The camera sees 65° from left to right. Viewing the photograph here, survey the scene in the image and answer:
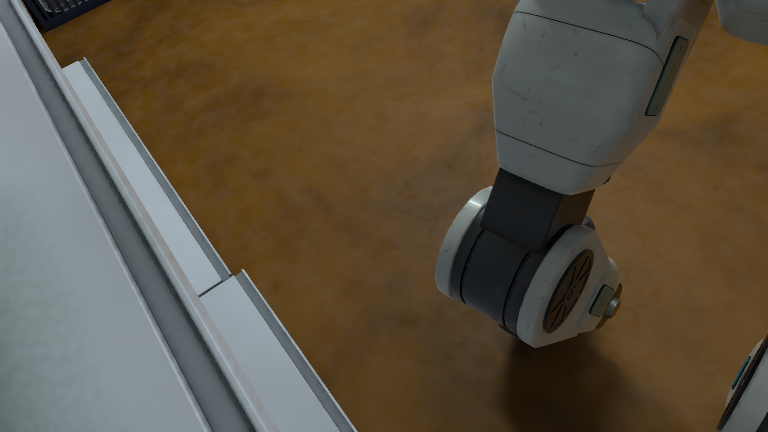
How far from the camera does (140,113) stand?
1.539 meters

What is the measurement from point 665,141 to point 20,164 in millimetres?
1109

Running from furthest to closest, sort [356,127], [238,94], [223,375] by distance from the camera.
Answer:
[238,94] → [356,127] → [223,375]

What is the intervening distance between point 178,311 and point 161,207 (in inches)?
36.41

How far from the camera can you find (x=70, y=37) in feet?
6.124

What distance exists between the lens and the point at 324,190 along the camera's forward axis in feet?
4.080

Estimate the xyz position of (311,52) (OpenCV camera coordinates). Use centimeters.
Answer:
(-18.9, -42.5, 157.0)

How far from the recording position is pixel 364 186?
1230 millimetres

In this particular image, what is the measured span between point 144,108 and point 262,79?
0.315 meters

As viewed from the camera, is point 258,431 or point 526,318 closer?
point 258,431

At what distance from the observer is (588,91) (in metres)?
0.450

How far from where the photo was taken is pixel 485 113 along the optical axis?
1300mm

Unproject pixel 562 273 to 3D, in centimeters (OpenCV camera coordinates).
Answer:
(15.1, 4.9, 51.0)

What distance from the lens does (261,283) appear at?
44.14 inches

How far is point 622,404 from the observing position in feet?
2.829

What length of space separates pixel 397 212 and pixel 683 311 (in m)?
0.520

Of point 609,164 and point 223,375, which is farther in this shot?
point 609,164

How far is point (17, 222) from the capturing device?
0.313 m

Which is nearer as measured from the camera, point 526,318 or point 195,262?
point 526,318

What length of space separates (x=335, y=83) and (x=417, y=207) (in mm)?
465

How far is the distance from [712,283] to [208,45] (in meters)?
1.377

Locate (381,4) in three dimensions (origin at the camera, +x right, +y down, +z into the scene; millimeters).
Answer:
(-7, -579, 1654)

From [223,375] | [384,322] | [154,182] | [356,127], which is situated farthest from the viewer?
[356,127]
